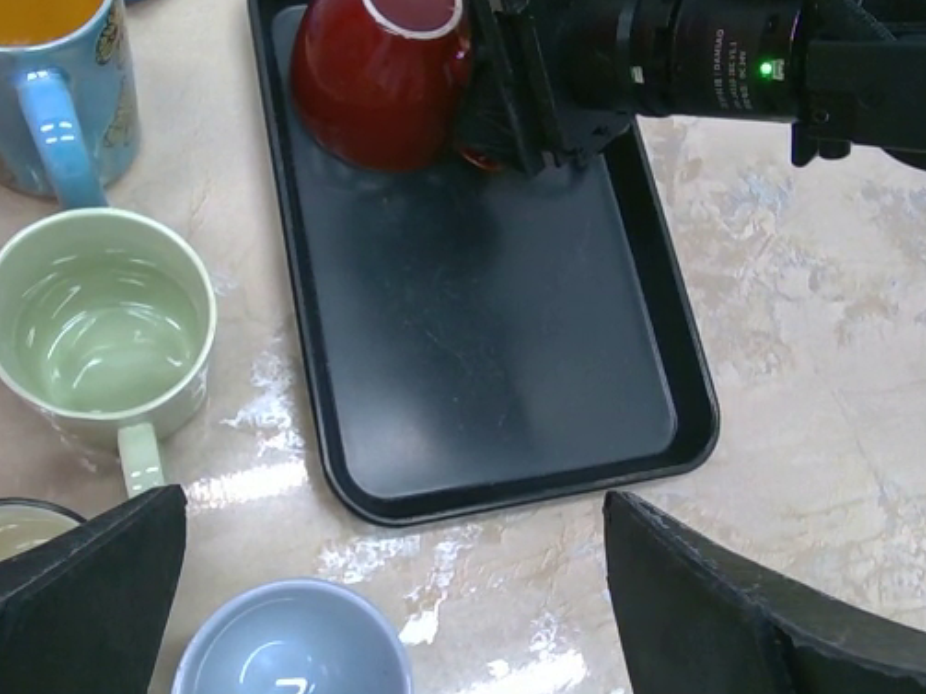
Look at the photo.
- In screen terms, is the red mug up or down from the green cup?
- Up.
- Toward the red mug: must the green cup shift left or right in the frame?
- Right.
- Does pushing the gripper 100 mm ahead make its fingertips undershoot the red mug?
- Yes.
